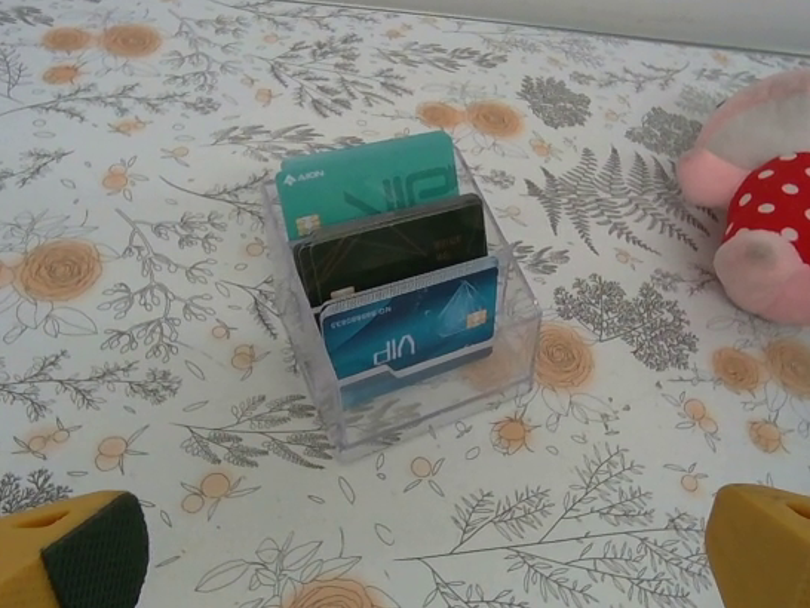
If the pink plush is the target, is a rightward correction in the camera view the wrong move?
A. yes B. no
Answer: B.
As a diptych made by cutting this image in two, which panel shows the pink plush, left or right?
A. right B. left
Answer: A.
